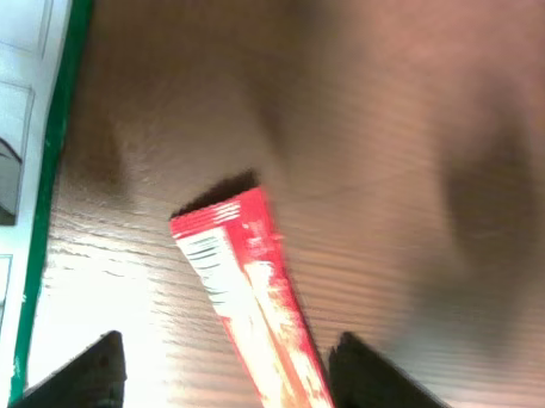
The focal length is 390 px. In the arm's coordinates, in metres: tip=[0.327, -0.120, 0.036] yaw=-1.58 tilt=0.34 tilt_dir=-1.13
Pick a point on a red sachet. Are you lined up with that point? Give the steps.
Red sachet: at (224, 234)
Spot straight below the gripper: (180, 267)
Gap right in the image ~ 0.015 m
Gap up in the image ~ 0.013 m
Image right, in the arm's axes = (cos(yaw), sin(yaw)) = (cos(-1.58), sin(-1.58)) = (-0.009, -1.000)
Image up, in the arm's axes = (-sin(yaw), cos(yaw)) = (1.000, -0.009)
Move = gap right * image right + gap up * image up = 0.015 * (-0.009, -1.000) + 0.013 * (1.000, -0.009) = (0.013, -0.015) m
Target = tip + move = (0.327, -0.120) + (0.013, -0.015) = (0.340, -0.135) m
Length of the move = sqrt(0.013**2 + (-0.015)**2) = 0.01985 m
Lined up (within 0.02 m)? 0.01985 < 0.02, so yes
